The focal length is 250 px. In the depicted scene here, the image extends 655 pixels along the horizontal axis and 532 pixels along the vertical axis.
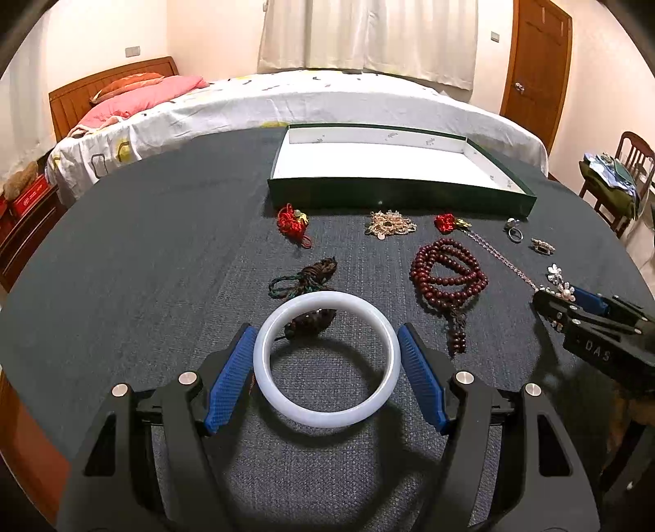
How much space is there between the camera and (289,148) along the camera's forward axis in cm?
36.5

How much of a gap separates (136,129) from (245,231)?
75.5cm

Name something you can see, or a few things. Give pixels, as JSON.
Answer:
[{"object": "chair", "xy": [631, 163]}]

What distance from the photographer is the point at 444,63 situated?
4.253 feet

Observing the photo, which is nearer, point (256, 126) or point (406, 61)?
point (256, 126)

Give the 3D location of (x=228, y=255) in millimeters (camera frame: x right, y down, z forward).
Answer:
(-83, -8, 199)

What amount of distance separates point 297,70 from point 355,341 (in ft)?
6.687

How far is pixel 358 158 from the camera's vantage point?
0.338 metres

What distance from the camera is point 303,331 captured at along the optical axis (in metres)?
0.152

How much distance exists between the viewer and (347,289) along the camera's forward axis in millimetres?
177

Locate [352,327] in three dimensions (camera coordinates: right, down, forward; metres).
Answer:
(0.015, 0.040, 0.156)

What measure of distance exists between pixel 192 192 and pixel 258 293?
0.194 metres

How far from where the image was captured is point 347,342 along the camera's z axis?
14.8 cm

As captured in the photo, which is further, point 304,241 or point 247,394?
point 304,241

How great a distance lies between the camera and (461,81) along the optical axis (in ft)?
4.551

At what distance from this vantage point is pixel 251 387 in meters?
0.126

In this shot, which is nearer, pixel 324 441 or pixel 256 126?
pixel 324 441

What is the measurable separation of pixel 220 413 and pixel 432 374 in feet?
0.225
